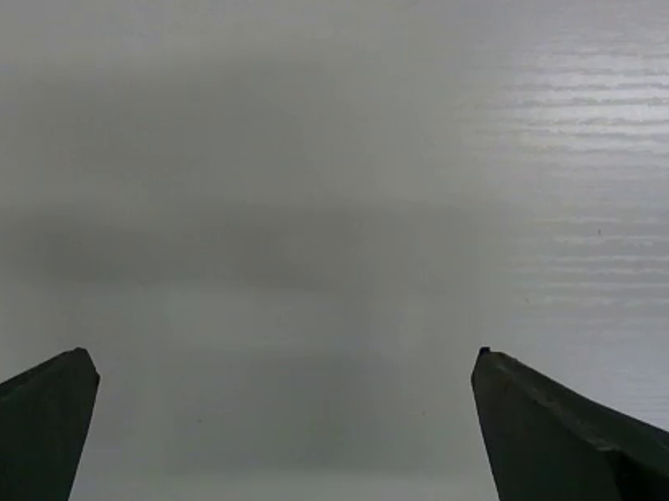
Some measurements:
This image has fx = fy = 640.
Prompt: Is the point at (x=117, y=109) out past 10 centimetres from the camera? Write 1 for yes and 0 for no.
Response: 1

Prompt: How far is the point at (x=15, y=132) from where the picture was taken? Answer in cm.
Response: 21.3 centimetres

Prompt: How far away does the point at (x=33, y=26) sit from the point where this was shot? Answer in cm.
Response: 20.6 centimetres

